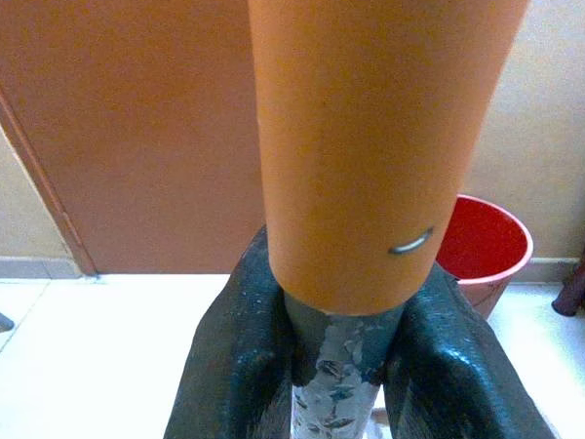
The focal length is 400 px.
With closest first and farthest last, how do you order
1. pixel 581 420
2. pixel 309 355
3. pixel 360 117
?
pixel 360 117, pixel 309 355, pixel 581 420

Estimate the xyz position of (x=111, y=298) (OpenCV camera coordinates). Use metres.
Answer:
(-0.489, 0.213, 1.080)

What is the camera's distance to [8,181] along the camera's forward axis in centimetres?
95.7

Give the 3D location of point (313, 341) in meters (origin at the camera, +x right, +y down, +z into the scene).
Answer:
(0.004, 0.020, 0.065)

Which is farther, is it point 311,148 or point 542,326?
point 542,326

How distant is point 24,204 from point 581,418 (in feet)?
4.373

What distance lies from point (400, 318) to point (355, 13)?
0.155ft

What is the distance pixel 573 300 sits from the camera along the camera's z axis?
0.938 metres

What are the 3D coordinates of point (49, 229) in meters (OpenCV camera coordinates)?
(-0.637, 0.027, 1.044)

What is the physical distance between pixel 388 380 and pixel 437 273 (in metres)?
0.022

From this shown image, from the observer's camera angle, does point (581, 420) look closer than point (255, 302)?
No

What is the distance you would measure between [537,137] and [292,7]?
0.954 metres

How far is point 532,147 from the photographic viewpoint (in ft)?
2.777

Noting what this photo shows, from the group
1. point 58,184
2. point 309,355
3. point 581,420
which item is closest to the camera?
point 309,355

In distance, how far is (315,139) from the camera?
0.052 meters

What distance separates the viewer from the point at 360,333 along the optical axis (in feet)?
0.204

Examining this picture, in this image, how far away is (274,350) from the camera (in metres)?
0.059

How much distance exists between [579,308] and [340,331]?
1170 mm

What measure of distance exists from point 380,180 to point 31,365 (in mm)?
1129

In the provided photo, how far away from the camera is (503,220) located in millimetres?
856

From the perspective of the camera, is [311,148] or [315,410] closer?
[311,148]

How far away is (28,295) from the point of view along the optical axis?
1097 mm

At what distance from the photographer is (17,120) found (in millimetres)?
862
